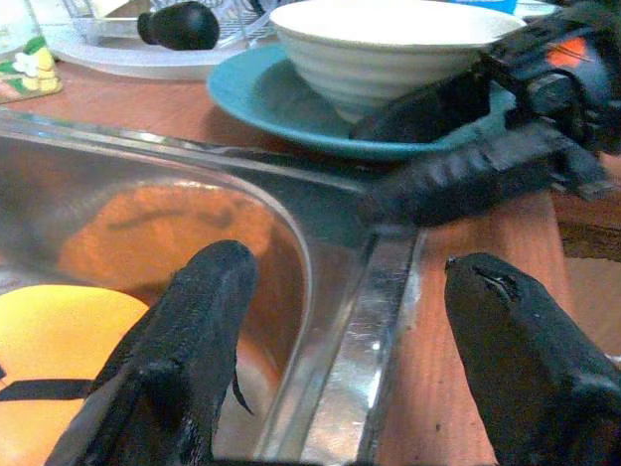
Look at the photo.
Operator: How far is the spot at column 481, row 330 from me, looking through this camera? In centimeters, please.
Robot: 8.3 cm
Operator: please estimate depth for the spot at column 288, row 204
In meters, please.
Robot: 0.213 m
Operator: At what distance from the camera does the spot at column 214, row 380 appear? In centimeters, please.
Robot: 7.1 cm
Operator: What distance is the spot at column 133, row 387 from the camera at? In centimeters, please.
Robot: 5.6 cm
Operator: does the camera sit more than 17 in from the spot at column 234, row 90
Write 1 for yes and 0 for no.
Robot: 0
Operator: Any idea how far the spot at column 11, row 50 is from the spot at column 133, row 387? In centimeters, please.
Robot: 40.7 cm
